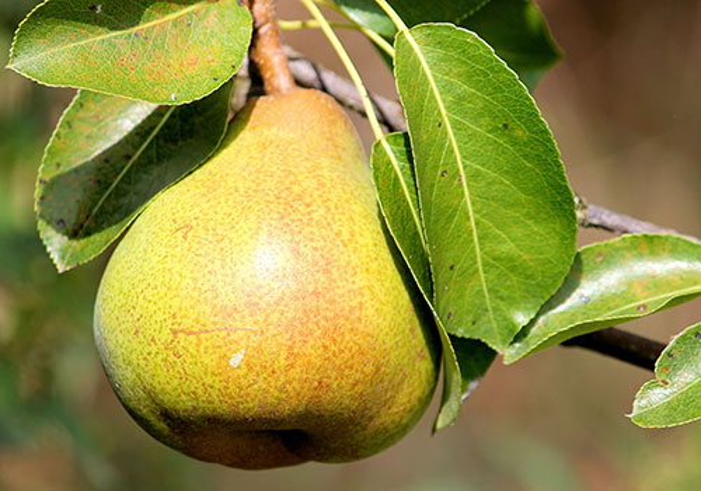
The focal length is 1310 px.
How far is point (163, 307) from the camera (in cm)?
29.7
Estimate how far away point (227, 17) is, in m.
0.311
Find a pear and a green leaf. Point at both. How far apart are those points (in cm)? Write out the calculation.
Pear: at (268, 302), depth ≈ 29.1 cm
Green leaf: at (482, 184), depth ≈ 30.3 cm
Difference across the image ≈ 5.6 cm
Depth difference = 30.3 - 29.1 = 1.2 cm
Distance = sqrt(difference across the image^2 + depth difference^2) = sqrt(5.6^2 + 1.2^2) = 5.7 cm
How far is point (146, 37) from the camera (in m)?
0.306
